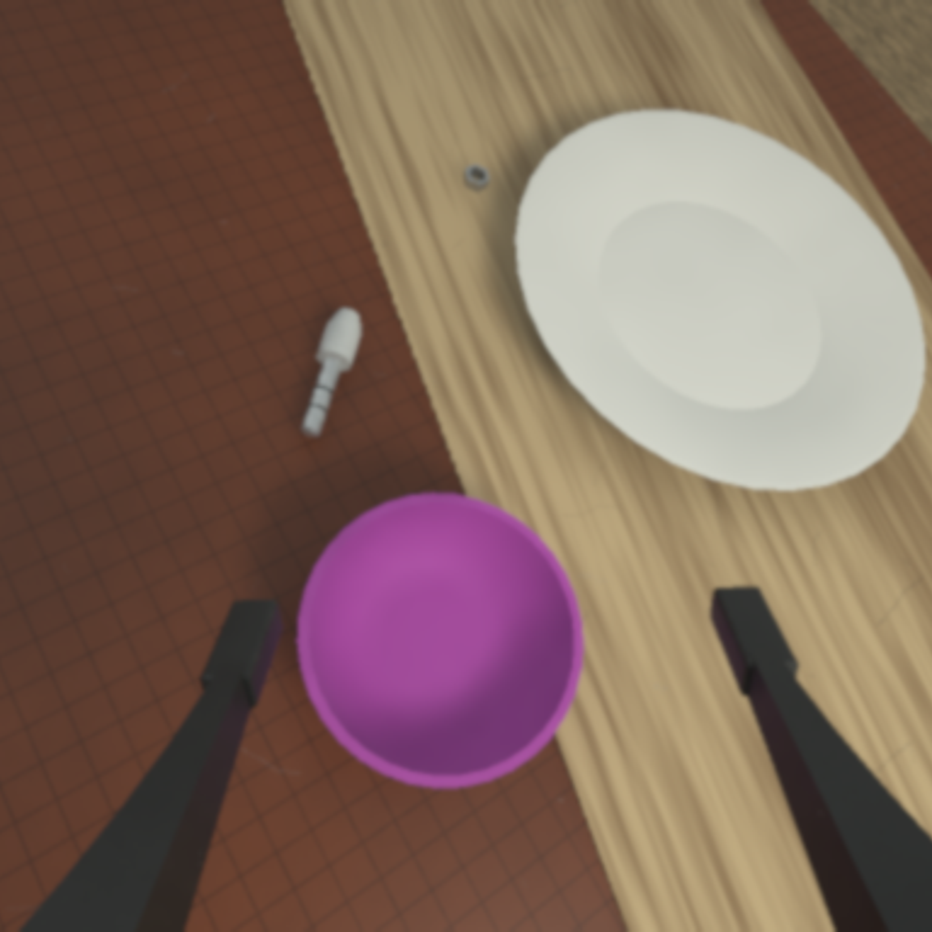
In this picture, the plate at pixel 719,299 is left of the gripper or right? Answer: Right
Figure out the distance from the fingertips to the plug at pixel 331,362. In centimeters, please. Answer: About 14.1 cm
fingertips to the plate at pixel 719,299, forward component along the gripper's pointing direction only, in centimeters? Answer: About 20.0 cm
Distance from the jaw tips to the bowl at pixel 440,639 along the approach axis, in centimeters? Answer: About 6.4 cm
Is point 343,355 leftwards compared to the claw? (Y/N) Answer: Y
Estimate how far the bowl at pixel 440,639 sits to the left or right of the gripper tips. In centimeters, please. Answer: Left: 1.5 cm
